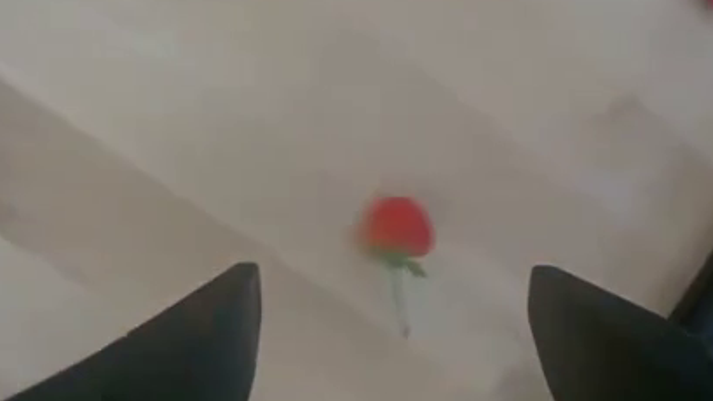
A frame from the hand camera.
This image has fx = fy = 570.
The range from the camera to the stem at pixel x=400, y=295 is 23 cm.
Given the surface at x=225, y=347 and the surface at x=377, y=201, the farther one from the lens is the surface at x=377, y=201.
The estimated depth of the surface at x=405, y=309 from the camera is 23 cm.
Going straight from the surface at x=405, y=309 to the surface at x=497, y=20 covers 12 cm.
